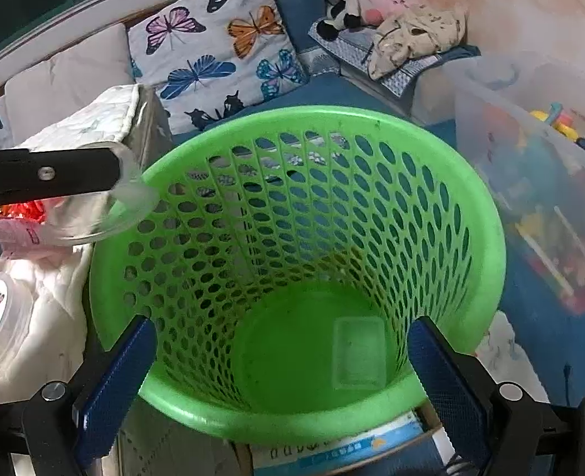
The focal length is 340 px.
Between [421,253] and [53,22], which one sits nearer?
[421,253]

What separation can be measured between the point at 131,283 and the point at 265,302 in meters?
0.223

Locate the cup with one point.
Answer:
[111, 212]

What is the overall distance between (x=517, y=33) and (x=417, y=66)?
0.278 metres

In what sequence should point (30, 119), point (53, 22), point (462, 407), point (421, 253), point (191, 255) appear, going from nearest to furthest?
point (462, 407) < point (421, 253) < point (191, 255) < point (30, 119) < point (53, 22)

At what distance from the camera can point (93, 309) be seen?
0.580ft

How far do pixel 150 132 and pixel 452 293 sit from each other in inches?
15.06

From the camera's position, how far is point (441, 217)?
245 millimetres

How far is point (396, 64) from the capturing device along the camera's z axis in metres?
0.749

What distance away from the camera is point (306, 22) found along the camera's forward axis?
1.137 m

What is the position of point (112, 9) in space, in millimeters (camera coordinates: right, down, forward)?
(-990, -1259, 1398)

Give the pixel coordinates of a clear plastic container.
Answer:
(357,351)

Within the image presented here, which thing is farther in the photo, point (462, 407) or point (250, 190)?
point (250, 190)

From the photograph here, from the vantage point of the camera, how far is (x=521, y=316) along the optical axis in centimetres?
40.7

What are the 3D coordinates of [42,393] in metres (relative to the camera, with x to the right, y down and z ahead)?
(-0.062, 0.040, 0.062)

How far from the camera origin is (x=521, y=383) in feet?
1.128

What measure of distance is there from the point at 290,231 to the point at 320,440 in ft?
0.897

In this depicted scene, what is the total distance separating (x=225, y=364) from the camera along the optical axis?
34.3cm

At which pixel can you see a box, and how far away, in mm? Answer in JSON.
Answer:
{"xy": [334, 452], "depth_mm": 312}

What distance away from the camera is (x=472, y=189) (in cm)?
20.2
